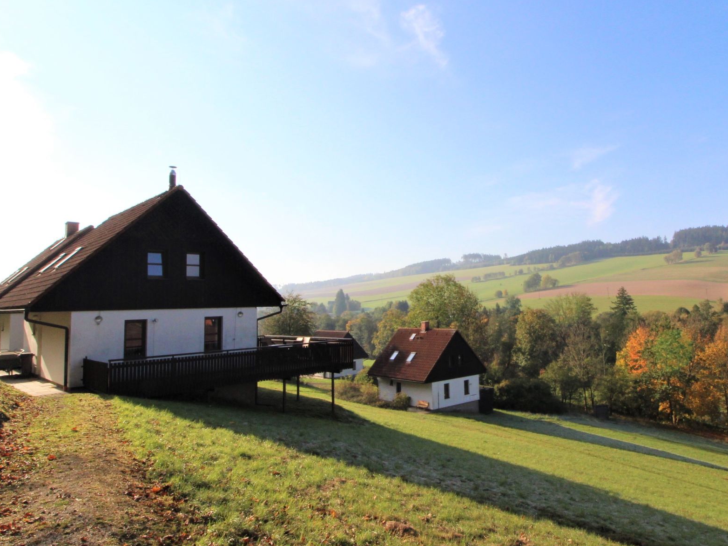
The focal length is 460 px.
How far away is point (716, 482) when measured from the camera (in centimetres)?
1878

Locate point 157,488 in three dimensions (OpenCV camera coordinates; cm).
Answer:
(-324, 340, 741)

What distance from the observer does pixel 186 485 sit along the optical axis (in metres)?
7.50

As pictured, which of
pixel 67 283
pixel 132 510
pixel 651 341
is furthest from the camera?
pixel 651 341

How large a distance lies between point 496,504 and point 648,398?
43.5 metres

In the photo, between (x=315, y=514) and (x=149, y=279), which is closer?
(x=315, y=514)

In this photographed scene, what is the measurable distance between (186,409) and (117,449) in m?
4.75

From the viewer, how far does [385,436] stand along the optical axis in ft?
54.2

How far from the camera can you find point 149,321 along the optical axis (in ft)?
60.2

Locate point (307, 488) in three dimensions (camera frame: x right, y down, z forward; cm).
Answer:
(-98, 382, 821)

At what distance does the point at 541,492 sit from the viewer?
11631 millimetres

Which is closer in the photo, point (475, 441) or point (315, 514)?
point (315, 514)

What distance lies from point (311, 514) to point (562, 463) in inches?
529

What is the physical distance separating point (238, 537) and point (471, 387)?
1423 inches

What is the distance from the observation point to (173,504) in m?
6.88

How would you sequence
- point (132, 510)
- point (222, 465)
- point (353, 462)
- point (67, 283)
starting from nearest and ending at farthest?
point (132, 510), point (222, 465), point (353, 462), point (67, 283)

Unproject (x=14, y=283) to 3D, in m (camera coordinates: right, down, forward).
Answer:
(-17.38, 0.52, 23.60)

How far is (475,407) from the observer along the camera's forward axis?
39495 mm

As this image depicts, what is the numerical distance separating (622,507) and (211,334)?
16.3m

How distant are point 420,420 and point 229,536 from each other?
68.0ft

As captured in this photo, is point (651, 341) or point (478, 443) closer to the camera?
point (478, 443)

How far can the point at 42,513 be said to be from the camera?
6.32 m

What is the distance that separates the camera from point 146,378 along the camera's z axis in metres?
15.5
